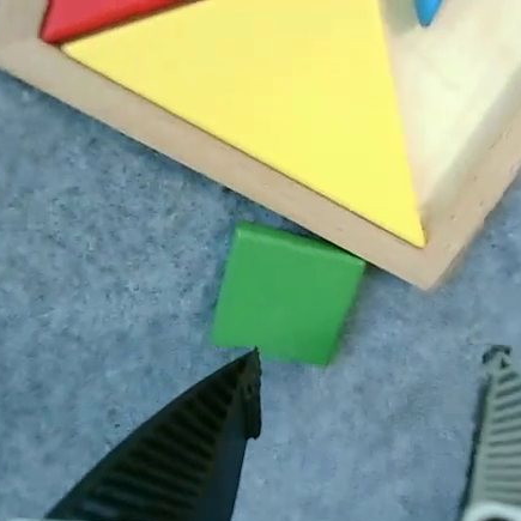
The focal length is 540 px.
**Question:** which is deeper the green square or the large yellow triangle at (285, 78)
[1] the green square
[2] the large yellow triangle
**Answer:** 1

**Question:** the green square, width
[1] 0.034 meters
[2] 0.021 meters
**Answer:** 1

